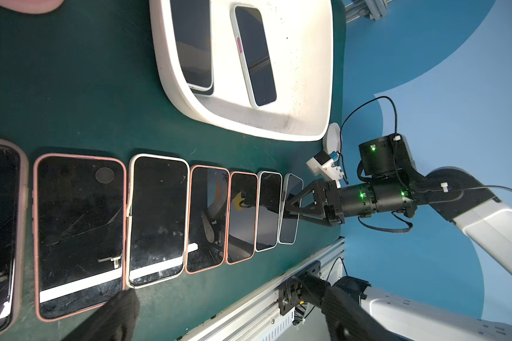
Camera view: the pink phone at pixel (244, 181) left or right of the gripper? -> right
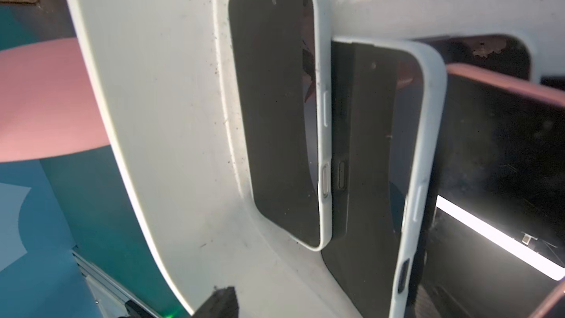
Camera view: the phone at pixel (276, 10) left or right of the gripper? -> left
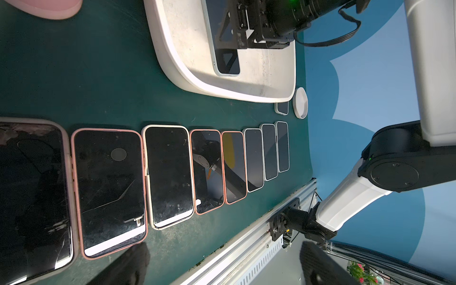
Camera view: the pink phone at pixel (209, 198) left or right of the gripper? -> left
